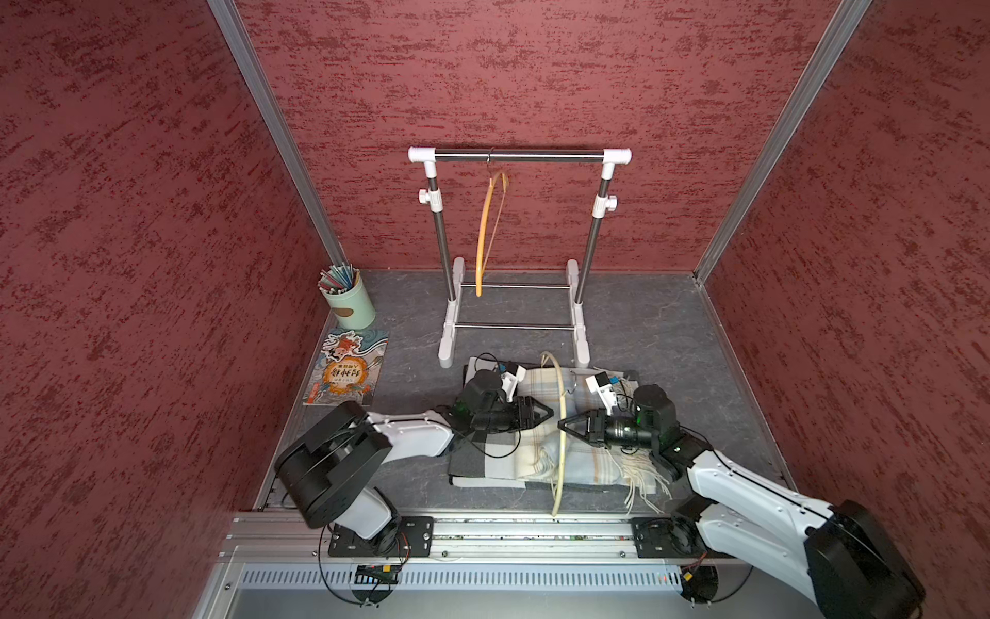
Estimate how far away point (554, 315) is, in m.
1.127
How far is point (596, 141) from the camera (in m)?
0.923
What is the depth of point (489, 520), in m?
0.785
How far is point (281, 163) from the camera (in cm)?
93.3
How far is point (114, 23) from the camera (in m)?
0.530
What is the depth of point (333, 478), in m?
0.443
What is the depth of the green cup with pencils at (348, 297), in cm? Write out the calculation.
Edge pixels: (330, 306), (366, 288)
True size ≈ 11.3 cm
Size in the image = sqrt((366 - 330)^2 + (306 - 288)^2) = 40 px
Focal length ≈ 370 px
Depth = focal length * true size / size in the image = 370 * 11.3 / 40 = 104.5 cm
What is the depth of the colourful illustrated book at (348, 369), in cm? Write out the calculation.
Edge pixels: (319, 361), (378, 377)
True size ≈ 16.8 cm
Size in the image = sqrt((378 - 319)^2 + (377 - 361)^2) = 61 px
Depth = focal length * true size / size in the image = 370 * 16.8 / 61 = 101.9 cm
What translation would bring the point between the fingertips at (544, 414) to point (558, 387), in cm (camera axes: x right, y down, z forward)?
2.9, -6.3, -1.4
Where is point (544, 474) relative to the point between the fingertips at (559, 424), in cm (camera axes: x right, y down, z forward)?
-3.1, 10.8, 0.7
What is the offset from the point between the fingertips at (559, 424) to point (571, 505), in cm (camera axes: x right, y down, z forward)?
2.9, 17.9, 1.5
